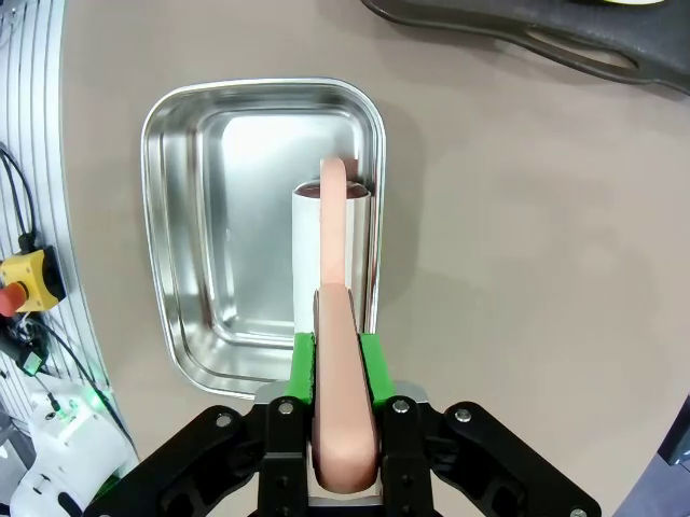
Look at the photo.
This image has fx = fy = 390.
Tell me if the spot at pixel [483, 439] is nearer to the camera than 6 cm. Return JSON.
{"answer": false}
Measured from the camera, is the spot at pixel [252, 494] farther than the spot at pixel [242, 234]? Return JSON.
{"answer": true}
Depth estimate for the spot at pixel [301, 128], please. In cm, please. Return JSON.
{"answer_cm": 22.7}
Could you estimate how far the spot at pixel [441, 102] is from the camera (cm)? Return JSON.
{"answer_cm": 21.7}
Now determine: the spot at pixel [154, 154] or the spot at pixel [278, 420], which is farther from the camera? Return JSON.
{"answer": "spot at pixel [154, 154]"}
